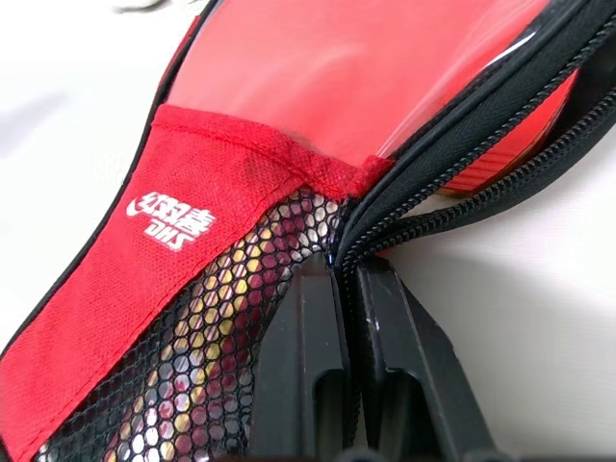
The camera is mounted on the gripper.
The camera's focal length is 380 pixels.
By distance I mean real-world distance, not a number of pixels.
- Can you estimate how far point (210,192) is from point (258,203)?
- 1.8 cm
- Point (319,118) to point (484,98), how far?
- 5.0 cm
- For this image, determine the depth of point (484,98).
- 7.3 cm
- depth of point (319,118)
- 11.2 cm
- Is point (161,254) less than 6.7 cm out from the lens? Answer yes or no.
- no
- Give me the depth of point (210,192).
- 11.2 cm
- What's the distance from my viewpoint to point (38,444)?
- 9.9 cm
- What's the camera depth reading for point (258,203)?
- 10.2 cm
